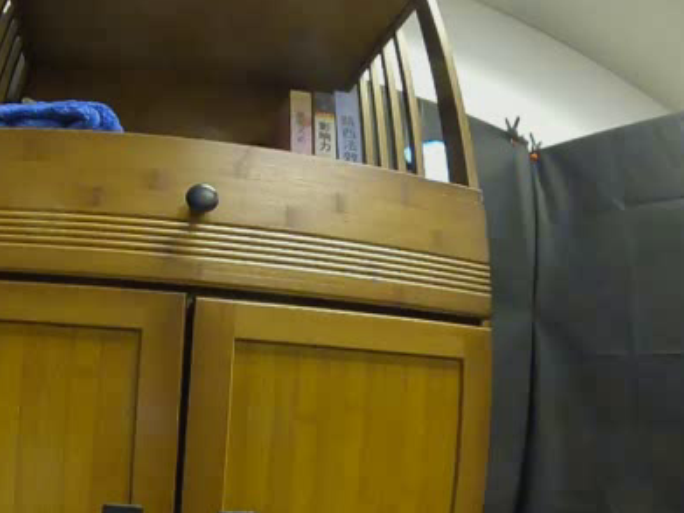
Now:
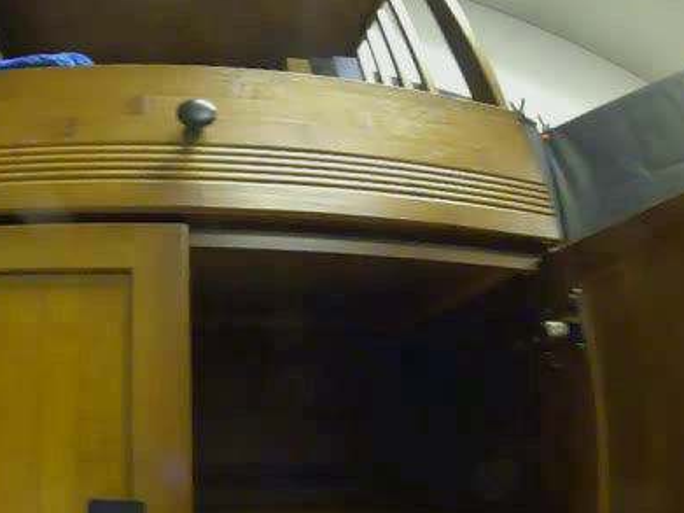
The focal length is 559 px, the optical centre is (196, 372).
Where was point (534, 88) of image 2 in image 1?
[532, 103]
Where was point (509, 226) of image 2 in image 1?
[450, 304]
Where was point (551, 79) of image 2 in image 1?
[552, 93]
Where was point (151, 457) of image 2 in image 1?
[149, 476]
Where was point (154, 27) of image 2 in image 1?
[171, 42]
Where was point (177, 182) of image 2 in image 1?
[182, 257]
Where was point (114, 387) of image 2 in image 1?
[123, 419]
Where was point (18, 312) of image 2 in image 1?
[53, 357]
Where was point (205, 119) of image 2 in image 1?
[209, 203]
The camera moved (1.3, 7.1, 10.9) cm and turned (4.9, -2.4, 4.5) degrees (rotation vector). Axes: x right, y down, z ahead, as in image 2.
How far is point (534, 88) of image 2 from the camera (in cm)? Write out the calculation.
Match in image 1: (532, 103)
Lens distortion: too large to triangulate
Depth by eye: about 147.7 cm
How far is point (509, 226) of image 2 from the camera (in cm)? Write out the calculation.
Match in image 1: (450, 304)
Lens distortion: too large to triangulate
Depth by eye: about 34.6 cm
